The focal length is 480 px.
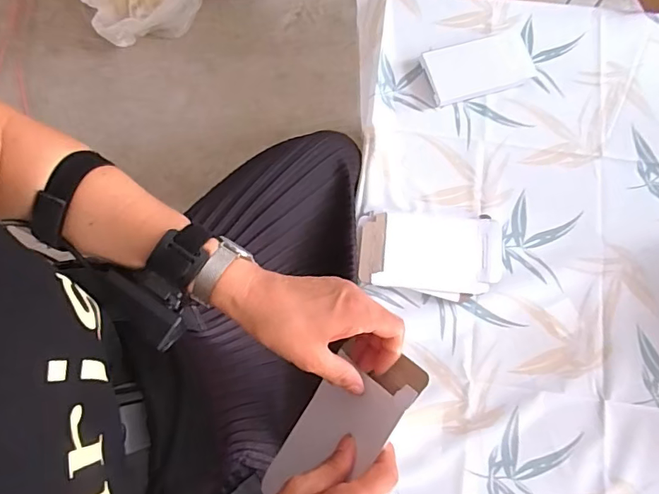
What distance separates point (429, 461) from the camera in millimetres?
597

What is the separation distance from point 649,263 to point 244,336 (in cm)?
56.2

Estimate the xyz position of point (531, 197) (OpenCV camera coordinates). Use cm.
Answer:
(29.3, -7.2, 69.5)

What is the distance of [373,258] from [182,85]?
87.0cm

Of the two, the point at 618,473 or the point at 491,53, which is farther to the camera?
the point at 491,53

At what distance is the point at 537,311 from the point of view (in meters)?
0.647

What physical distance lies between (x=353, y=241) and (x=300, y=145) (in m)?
0.160

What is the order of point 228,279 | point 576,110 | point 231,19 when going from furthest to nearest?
point 231,19
point 576,110
point 228,279

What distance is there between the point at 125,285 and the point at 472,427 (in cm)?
45.9

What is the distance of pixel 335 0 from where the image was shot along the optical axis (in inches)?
52.24

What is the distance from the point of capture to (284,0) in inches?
51.35

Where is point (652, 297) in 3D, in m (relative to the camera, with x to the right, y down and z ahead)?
(0.441, 0.069, 0.654)

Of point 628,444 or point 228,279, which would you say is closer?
point 228,279

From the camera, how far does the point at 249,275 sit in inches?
14.34

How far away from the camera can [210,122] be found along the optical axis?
1257 millimetres

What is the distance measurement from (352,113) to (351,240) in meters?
0.714

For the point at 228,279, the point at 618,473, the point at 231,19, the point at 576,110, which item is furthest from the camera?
the point at 231,19

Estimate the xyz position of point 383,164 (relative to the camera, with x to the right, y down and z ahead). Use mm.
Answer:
(79, -119, 691)

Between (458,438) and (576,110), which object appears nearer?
(458,438)

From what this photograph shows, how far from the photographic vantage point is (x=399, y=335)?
39.3cm

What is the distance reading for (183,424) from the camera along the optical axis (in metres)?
0.437

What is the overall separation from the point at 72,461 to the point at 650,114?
0.845 metres

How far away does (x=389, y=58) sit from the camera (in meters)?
0.739
